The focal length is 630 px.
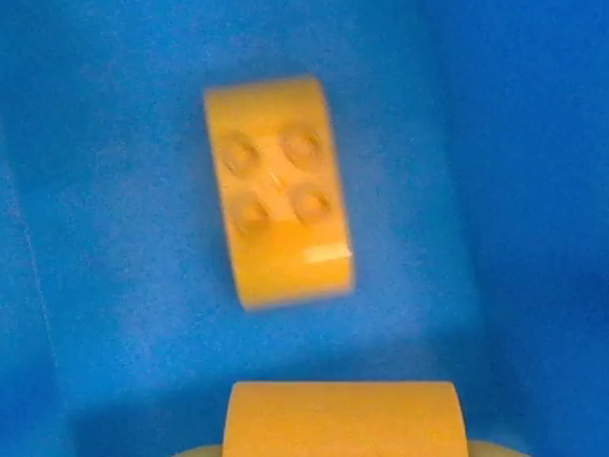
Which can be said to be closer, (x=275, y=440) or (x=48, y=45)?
(x=275, y=440)

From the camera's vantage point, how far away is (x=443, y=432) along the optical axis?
0.075 m

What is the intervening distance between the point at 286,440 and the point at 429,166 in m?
0.131

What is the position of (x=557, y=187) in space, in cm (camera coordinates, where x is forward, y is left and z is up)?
(13.1, -5.4, 0.9)

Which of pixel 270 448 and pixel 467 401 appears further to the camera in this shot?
pixel 467 401

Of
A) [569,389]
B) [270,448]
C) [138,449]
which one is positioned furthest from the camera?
[138,449]

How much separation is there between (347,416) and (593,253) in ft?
0.235

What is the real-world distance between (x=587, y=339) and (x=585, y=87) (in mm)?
53

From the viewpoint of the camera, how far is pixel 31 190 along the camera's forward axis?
0.181 m

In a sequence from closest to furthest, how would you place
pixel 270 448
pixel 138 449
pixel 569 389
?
pixel 270 448
pixel 569 389
pixel 138 449

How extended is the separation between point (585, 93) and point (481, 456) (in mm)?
71

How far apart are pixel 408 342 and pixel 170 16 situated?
119 millimetres

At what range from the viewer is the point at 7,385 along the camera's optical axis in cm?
15.0

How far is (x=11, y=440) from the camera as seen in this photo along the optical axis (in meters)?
0.145

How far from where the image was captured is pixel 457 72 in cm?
17.1

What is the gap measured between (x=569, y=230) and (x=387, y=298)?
0.226ft

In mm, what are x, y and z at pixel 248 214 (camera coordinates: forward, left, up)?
(163, 14, 3)

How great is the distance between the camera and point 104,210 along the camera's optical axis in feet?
0.598

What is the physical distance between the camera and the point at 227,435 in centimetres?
7.4

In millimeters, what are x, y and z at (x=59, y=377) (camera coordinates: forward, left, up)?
(178, 69, -42)

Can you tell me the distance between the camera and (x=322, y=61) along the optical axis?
0.189 metres

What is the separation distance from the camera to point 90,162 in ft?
0.599

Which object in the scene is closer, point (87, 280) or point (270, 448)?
point (270, 448)
